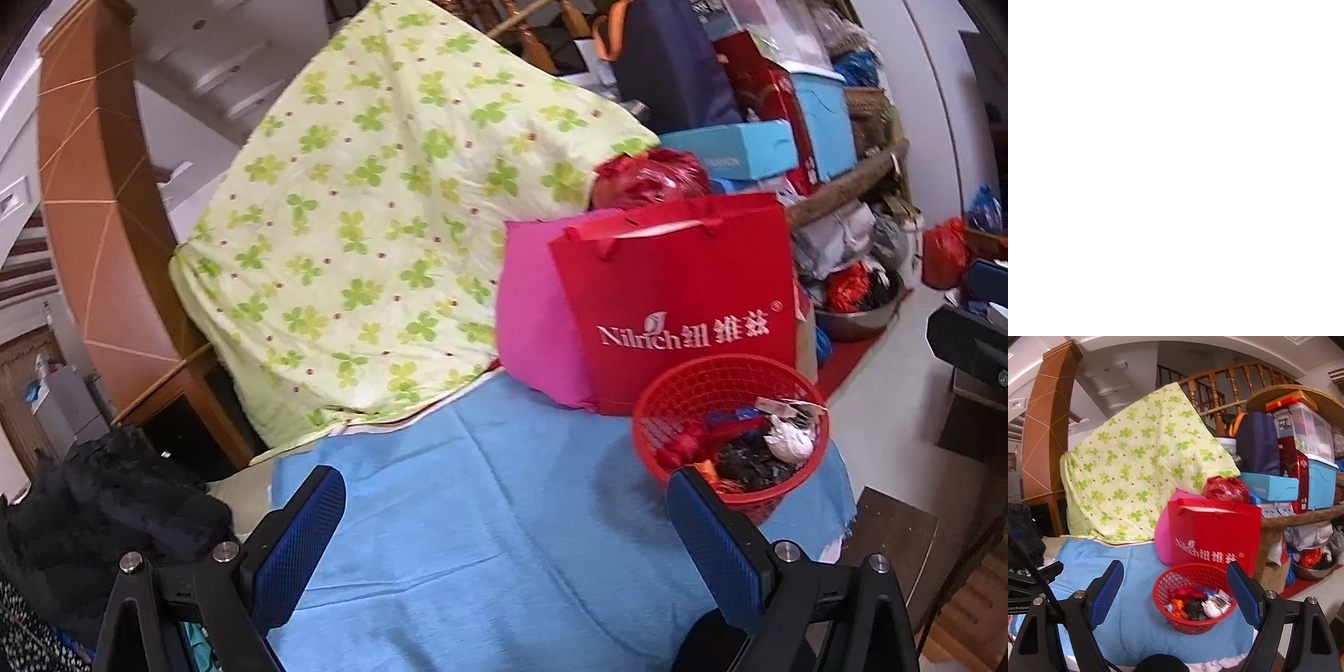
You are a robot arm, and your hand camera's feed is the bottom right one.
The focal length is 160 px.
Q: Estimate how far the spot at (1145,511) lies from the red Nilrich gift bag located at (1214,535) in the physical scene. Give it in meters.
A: Estimated: 0.878 meters.
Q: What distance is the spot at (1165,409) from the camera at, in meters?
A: Its depth is about 1.169 meters.
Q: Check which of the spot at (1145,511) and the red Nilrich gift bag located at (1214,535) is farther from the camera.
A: I'd go with the spot at (1145,511).
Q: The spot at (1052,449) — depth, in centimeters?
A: Roughly 101.0 centimeters from the viewpoint.
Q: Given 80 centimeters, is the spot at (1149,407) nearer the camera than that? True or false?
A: false
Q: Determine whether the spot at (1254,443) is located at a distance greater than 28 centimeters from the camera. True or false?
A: true
